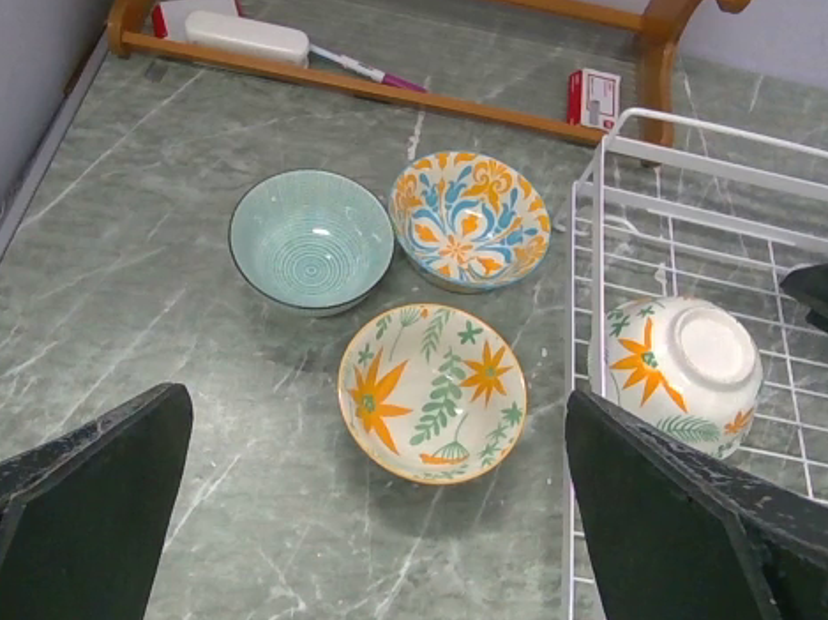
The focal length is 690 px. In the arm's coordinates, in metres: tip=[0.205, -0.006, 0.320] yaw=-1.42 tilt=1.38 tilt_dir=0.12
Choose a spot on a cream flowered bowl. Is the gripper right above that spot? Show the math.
Cream flowered bowl: pixel (431, 393)
Where the gripper would land: (304, 588)
Offset right in the image ≈ 0.079 m
Offset up in the image ≈ 0.129 m
Image right, in the arm's axes = (cos(yaw), sin(yaw)) = (cos(-1.42), sin(-1.42)) = (0.150, -0.989)
Image up, in the arm's axes = (-sin(yaw), cos(yaw)) = (0.989, 0.150)
Move = offset right × image right + offset up × image up = 0.079 × (0.150, -0.989) + 0.129 × (0.989, 0.150) = (0.139, -0.059) m
Target = tip + move = (0.205, -0.006) + (0.139, -0.059) = (0.344, -0.065) m
Distance to move = √(0.139² + (-0.059)²) = 0.151 m
Lined up (within 0.02 m)? 0.151 ≥ 0.02, so no
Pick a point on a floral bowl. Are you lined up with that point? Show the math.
Floral bowl: pixel (472, 221)
Where the gripper would land: (304, 588)
Offset right in the image ≈ 0.115 m
Offset up in the image ≈ 0.277 m
Image right, in the arm's axes = (cos(yaw), sin(yaw)) = (cos(-1.42), sin(-1.42)) = (0.150, -0.989)
Image up, in the arm's axes = (-sin(yaw), cos(yaw)) = (0.989, 0.150)
Move = offset right × image right + offset up × image up = 0.115 × (0.150, -0.989) + 0.277 × (0.989, 0.150) = (0.291, -0.072) m
Target = tip + move = (0.205, -0.006) + (0.291, -0.072) = (0.496, -0.078) m
Distance to move = √(0.291² + (-0.072)²) = 0.300 m
Lined up (within 0.02 m)? 0.300 ≥ 0.02, so no
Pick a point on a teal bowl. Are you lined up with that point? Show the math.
Teal bowl: pixel (309, 230)
Where the gripper would land: (304, 588)
Offset right in the image ≈ -0.013 m
Offset up in the image ≈ 0.238 m
Image right, in the arm's axes = (cos(yaw), sin(yaw)) = (cos(-1.42), sin(-1.42)) = (0.150, -0.989)
Image up, in the arm's axes = (-sin(yaw), cos(yaw)) = (0.989, 0.150)
Move = offset right × image right + offset up × image up = -0.013 × (0.150, -0.989) + 0.238 × (0.989, 0.150) = (0.233, 0.049) m
Target = tip + move = (0.205, -0.006) + (0.233, 0.049) = (0.438, 0.043) m
Distance to move = √(0.233² + 0.049²) = 0.238 m
Lined up (within 0.02 m)? 0.238 ≥ 0.02, so no
